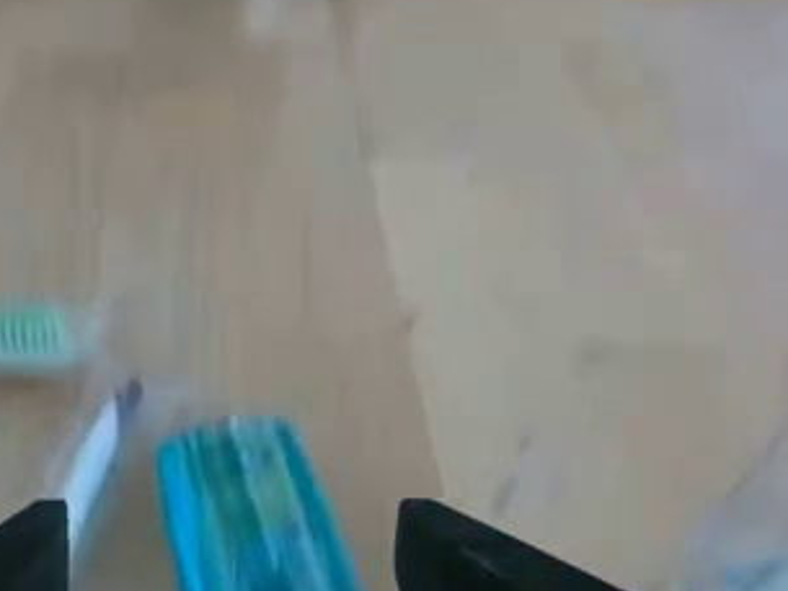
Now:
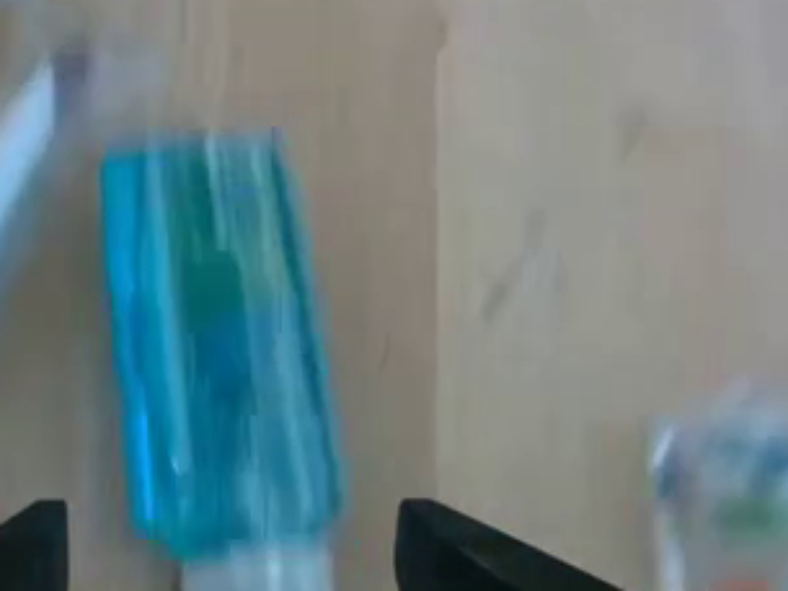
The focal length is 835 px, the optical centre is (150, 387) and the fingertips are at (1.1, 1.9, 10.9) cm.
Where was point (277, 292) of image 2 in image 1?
[295, 508]
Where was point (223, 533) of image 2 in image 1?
out of view
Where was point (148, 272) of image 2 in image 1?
[198, 512]
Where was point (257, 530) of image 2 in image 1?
out of view
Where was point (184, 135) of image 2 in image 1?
[214, 420]
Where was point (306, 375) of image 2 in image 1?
[328, 564]
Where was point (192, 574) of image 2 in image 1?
out of view
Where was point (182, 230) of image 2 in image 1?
[211, 482]
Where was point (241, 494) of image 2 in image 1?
out of view
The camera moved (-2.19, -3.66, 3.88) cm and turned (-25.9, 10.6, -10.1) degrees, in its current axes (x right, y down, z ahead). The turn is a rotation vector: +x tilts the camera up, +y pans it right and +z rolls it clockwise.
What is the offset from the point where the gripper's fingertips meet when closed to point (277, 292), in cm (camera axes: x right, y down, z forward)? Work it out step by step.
In image 1: (295, 508)
Lens distortion: small
Without the rotation = (295, 508) rotated by (25.9, -10.6, 10.1) degrees = (150, 134)
Disparity in y = 134 - 292 = -158 px
Pixels from centre = 134 - 387 = -253 px
Depth = (focal length * move down - pixels from centre * move ahead) / disparity = (835 * (-3.66) - (-253) * 3.88) / (-158) = (-3056.1 - (-981.64)) / (-158) = -2074.46 / (-158) = 13.1 cm
Right of the camera = (x - centre x) * depth / focal length = (277 - 150) * 13.1 / 835 = 2.0 cm
Down from the camera = (y - centre y) * depth / focal length = (292 - 387) * 13.1 / 835 = -1.5 cm
From the fingertips = (right, down, depth) - fingertips = (2.0, -1.5, 13.1) - (1.1, 1.9, 10.9) = (0.9, -3.4, 2.2) cm
Between the fingers? no
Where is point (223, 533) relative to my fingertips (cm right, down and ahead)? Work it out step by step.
In image 1: out of view, so can't triangulate
Depth: about 12.2 cm
Right of the camera = (x - centre x) * depth / focal length = (223 - 150) * 12.2 / 835 = 1.1 cm
Down from the camera = (y - centre y) * depth / focal length = (533 - 387) * 12.2 / 835 = 2.1 cm
From the fingertips = (right, down, depth) - fingertips = (1.1, 2.1, 12.2) - (1.1, 1.9, 10.9) = (0.0, 0.2, 1.3) cm
Between the fingers? maybe
